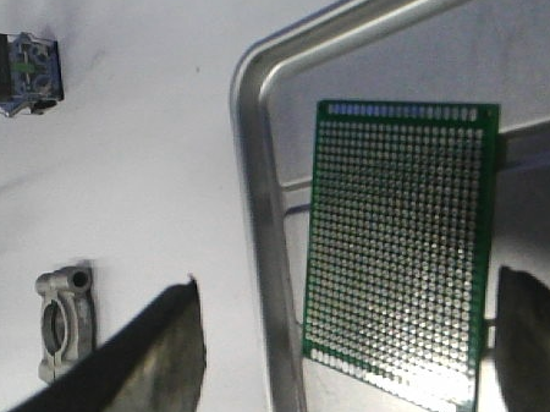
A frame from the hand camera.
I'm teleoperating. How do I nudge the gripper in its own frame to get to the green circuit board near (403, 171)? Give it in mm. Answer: 15 mm right, 11 mm up and 52 mm forward, gripper frame.
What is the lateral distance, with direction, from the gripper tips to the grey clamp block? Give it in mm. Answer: Around 128 mm left.
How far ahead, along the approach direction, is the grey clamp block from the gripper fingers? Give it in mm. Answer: Estimated 139 mm.
